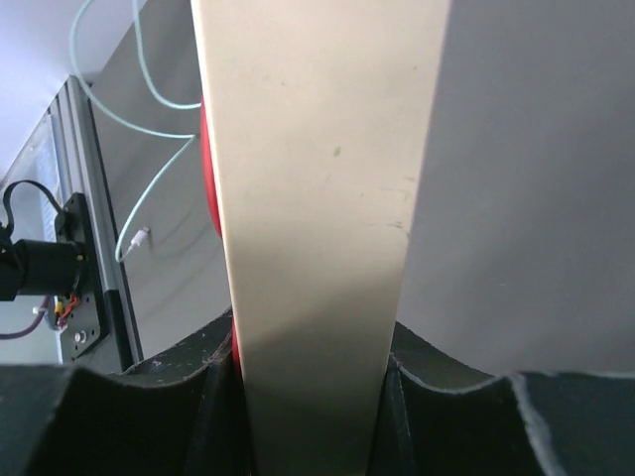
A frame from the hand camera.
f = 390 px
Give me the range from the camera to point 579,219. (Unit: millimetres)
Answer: 182 mm
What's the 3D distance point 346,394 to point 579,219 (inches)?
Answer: 6.2 in
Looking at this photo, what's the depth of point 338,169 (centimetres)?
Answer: 6.1 cm
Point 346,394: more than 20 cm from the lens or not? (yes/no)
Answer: no
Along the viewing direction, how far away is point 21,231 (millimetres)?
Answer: 613 mm
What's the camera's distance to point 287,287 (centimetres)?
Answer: 7.2 cm
